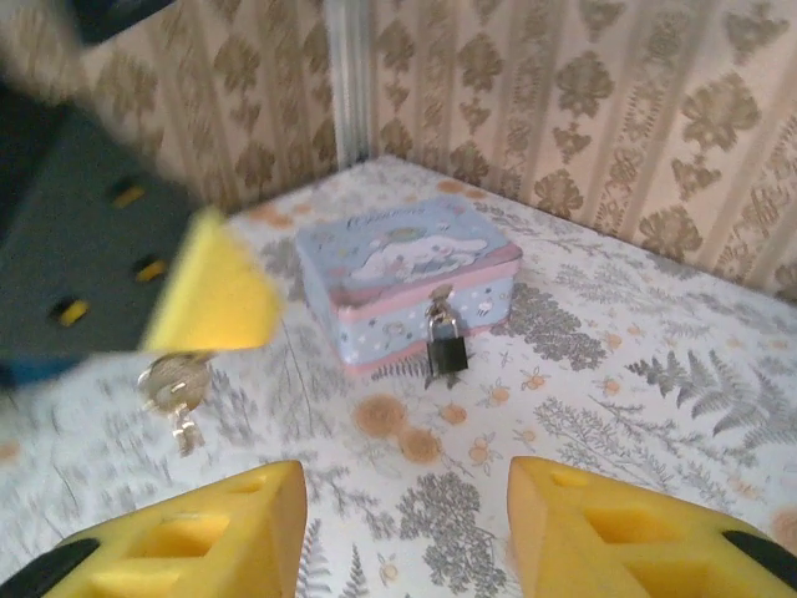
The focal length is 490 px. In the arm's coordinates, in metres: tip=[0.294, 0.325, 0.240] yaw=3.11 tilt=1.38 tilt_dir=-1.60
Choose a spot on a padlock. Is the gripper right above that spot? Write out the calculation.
Padlock: at (443, 349)
Where the gripper would land: below the picture
Gap right in the picture ≈ 0.027 m
Gap up in the picture ≈ 0.250 m
Picture right, in the arm's axes = (cos(yaw), sin(yaw)) = (cos(3.11), sin(3.11)) = (-1.000, 0.032)
Picture up, in the arm's axes = (-sin(yaw), cos(yaw)) = (-0.032, -1.000)
Move = gap right × picture right + gap up × picture up = 0.027 × (-1.000, 0.032) + 0.250 × (-0.032, -1.000) = (-0.035, -0.249) m
New position = tip + move = (0.294, 0.325) + (-0.035, -0.249) = (0.259, 0.076) m
Length of the move = √((-0.035)² + (-0.249)²) = 0.251 m
Lined up (within 0.02 m)? 0.251 ≥ 0.02, so no
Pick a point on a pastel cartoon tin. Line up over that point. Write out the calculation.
Pastel cartoon tin: at (405, 275)
Where the gripper would land: below the picture
Gap right in the picture ≈ -0.002 m
Gap up in the picture ≈ 0.278 m
Picture right, in the arm's axes = (cos(yaw), sin(yaw)) = (cos(3.11), sin(3.11)) = (-1.000, 0.032)
Picture up, in the arm's axes = (-sin(yaw), cos(yaw)) = (-0.032, -1.000)
Move = gap right × picture right + gap up × picture up = -0.002 × (-1.000, 0.032) + 0.278 × (-0.032, -1.000) = (-0.007, -0.278) m
New position = tip + move = (0.294, 0.325) + (-0.007, -0.278) = (0.287, 0.047) m
Length of the move = √((-0.007)² + (-0.278)²) = 0.278 m
Already lined up (within 0.02 m)? 0.278 ≥ 0.02, so no
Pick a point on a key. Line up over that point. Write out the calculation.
Key: at (174, 394)
Where the gripper would land: below the picture
Gap right in the picture ≈ -0.062 m
Gap up in the picture ≈ 0.036 m
Picture right, in the arm's axes = (cos(yaw), sin(yaw)) = (cos(3.11), sin(3.11)) = (-1.000, 0.032)
Picture up, in the arm's axes = (-sin(yaw), cos(yaw)) = (-0.032, -1.000)
Move = gap right × picture right + gap up × picture up = -0.062 × (-1.000, 0.032) + 0.036 × (-0.032, -1.000) = (0.061, -0.038) m
New position = tip + move = (0.294, 0.325) + (0.061, -0.038) = (0.355, 0.287) m
Length of the move = √(0.061² + (-0.038)²) = 0.072 m
Already lined up (within 0.02 m)? 0.072 ≥ 0.02, so no
